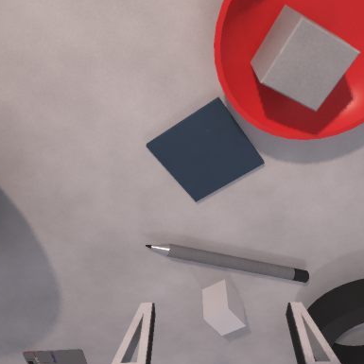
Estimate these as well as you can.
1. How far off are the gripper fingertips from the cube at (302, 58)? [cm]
10.7 cm
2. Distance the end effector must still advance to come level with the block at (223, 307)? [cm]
8.7 cm
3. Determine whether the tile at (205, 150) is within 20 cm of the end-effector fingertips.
yes
